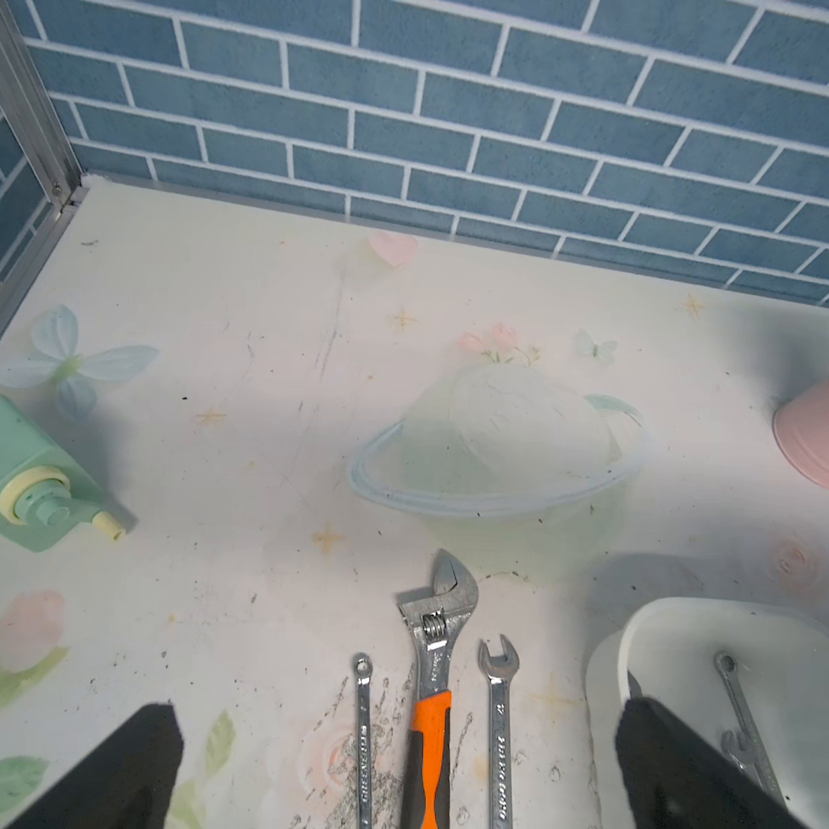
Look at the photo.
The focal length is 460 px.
Prompt: What lateral correction lines the TCP up with the small wrench @ (497, 669) in centimeters? Digits only. Count right as positive.
Response: 6.6

Prompt: how far do the fingers have to go forward to get to the small wrench @ (497, 669)
(in centimeters) Digits only.
Response: 15.1

